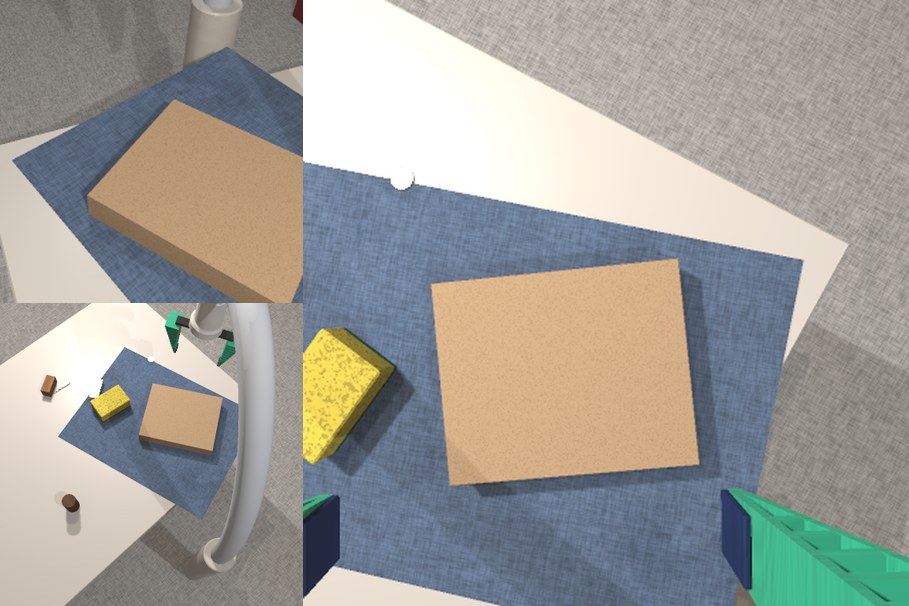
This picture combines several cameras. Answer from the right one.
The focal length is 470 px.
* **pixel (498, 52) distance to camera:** 1.096 m
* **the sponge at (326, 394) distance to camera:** 0.411 m
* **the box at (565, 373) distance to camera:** 0.419 m
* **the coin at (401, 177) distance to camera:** 0.452 m
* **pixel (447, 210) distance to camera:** 0.455 m
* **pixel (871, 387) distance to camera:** 1.114 m
